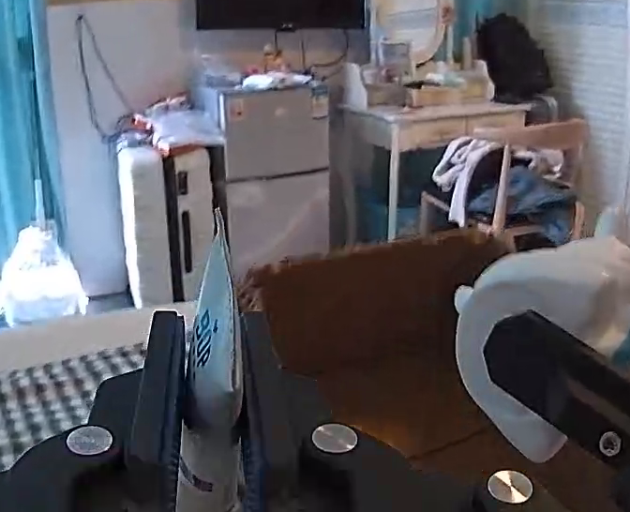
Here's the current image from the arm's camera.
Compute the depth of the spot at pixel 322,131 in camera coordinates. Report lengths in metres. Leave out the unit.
2.00
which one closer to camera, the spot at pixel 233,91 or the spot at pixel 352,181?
spot at pixel 233,91
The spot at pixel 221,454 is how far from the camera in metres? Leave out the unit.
0.10
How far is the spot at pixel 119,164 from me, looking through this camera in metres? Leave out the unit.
1.95
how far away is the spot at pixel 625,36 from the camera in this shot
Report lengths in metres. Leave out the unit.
2.16
